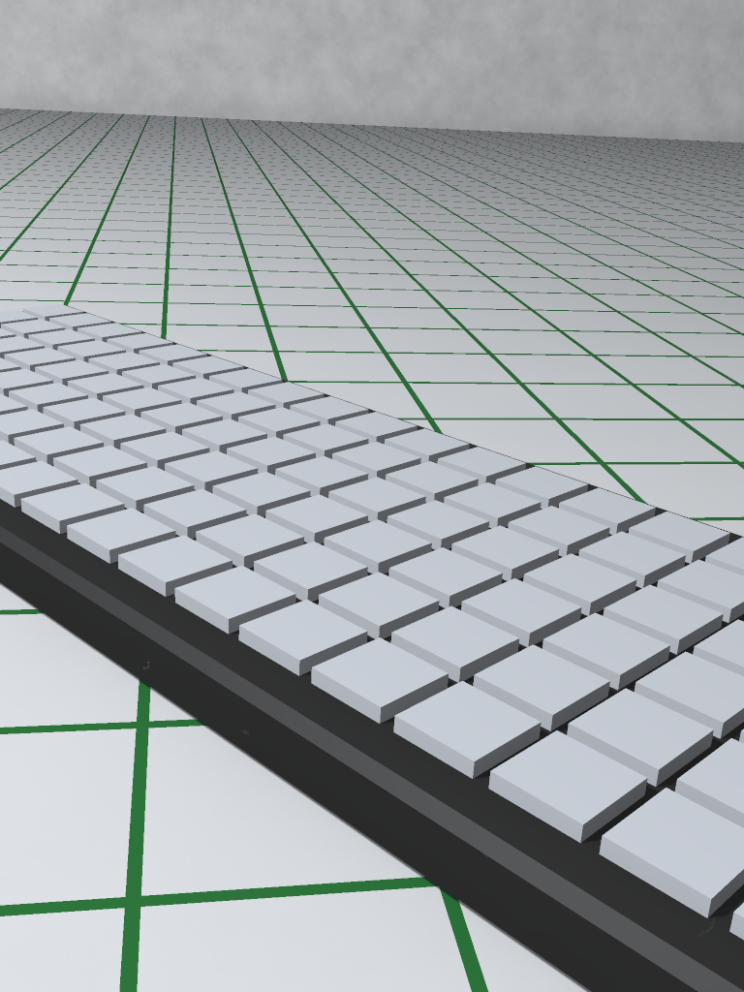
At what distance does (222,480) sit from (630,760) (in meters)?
0.131

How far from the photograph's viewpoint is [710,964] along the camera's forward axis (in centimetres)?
13.1

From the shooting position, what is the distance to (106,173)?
1.031 meters

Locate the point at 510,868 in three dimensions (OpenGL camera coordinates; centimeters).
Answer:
(1.8, -4.9, -14.8)

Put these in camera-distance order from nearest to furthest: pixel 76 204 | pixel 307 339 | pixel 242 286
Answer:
pixel 307 339
pixel 242 286
pixel 76 204

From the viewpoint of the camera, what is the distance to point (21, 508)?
0.809 ft

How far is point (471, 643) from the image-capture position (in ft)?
0.639

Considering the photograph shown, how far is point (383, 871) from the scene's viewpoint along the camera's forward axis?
0.164m

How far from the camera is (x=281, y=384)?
34.2 centimetres

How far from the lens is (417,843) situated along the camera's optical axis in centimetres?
16.0

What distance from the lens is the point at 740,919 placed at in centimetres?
13.5

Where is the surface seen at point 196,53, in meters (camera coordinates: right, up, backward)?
(-0.304, 0.764, -1.934)

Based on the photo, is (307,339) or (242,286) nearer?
(307,339)

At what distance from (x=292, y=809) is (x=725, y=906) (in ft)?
0.221

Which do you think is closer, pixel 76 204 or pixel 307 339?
pixel 307 339

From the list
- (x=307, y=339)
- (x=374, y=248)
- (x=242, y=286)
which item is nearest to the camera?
(x=307, y=339)

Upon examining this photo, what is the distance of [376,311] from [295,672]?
36.1cm

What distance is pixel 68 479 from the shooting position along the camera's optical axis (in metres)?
0.258

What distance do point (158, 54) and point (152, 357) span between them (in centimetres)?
174.0

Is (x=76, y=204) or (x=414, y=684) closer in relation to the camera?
(x=414, y=684)

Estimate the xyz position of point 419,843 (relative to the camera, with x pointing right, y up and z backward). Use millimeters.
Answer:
(7, -50, -160)

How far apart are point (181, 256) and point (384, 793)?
524 mm

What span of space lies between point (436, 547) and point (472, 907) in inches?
3.76
